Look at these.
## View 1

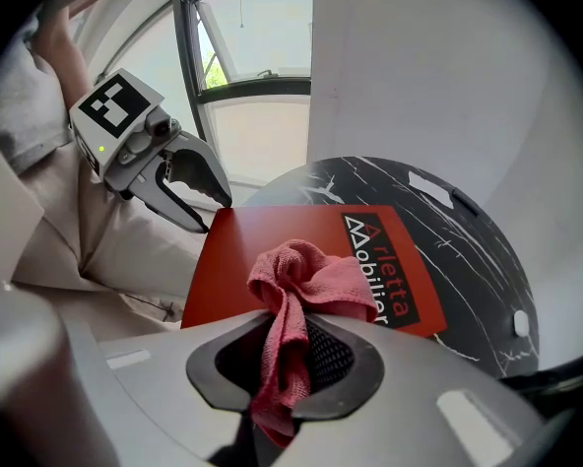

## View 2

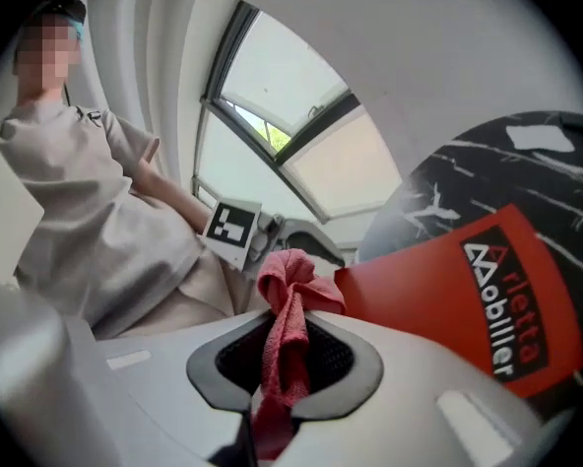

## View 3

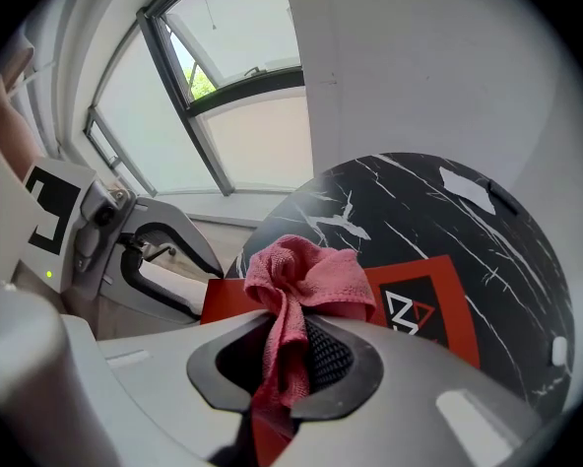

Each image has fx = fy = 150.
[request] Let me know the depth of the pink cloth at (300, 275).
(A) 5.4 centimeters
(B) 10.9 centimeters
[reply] (B) 10.9 centimeters
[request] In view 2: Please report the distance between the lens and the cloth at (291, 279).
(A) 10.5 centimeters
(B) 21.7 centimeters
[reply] (A) 10.5 centimeters
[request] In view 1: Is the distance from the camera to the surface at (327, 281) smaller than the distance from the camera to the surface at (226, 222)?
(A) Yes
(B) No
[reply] (A) Yes
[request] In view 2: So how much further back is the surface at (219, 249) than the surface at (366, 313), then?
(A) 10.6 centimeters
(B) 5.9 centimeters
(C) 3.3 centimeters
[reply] (C) 3.3 centimeters
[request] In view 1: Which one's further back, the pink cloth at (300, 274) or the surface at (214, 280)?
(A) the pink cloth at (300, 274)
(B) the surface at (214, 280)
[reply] (B) the surface at (214, 280)
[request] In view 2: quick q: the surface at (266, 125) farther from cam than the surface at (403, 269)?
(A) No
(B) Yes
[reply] (B) Yes
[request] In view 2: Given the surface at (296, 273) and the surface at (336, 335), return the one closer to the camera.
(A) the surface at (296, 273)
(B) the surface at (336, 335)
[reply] (B) the surface at (336, 335)
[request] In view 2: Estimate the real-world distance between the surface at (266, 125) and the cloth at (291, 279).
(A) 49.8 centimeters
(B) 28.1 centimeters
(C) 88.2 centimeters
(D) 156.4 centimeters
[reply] (D) 156.4 centimeters
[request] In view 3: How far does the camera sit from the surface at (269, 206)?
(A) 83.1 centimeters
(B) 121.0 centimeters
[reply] (B) 121.0 centimeters
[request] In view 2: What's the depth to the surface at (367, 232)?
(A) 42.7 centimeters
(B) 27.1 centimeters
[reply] (B) 27.1 centimeters
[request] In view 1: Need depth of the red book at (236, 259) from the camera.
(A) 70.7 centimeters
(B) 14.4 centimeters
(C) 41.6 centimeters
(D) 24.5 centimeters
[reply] (B) 14.4 centimeters
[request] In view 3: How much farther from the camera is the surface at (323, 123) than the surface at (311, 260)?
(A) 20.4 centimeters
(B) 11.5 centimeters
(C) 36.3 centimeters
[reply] (C) 36.3 centimeters
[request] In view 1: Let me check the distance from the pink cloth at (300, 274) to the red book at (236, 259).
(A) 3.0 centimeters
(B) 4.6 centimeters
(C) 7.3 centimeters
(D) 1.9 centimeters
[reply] (C) 7.3 centimeters
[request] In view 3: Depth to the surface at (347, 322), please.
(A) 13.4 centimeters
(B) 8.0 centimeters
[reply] (B) 8.0 centimeters
